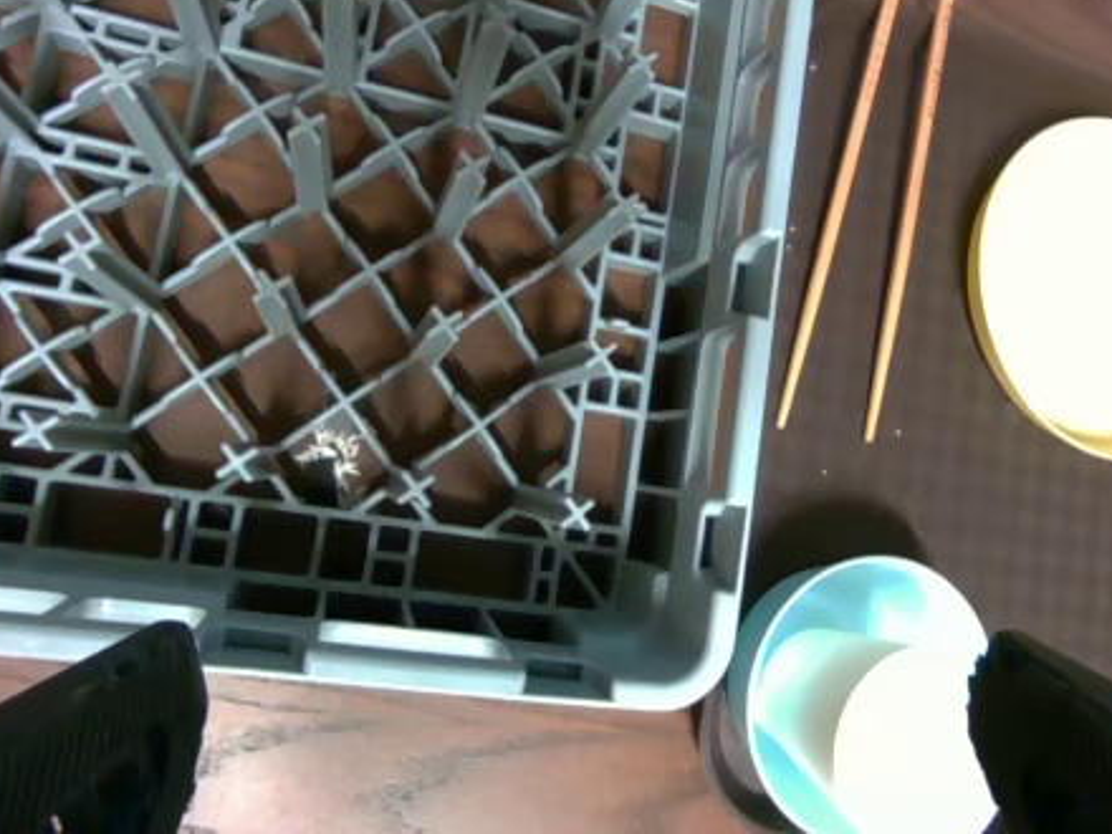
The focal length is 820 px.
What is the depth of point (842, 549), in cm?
39.6
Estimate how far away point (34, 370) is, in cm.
29.8
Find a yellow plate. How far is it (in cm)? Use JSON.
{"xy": [1103, 269], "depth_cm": 45.1}
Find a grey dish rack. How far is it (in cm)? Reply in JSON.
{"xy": [54, 489], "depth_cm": 29.6}
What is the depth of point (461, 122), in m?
0.348
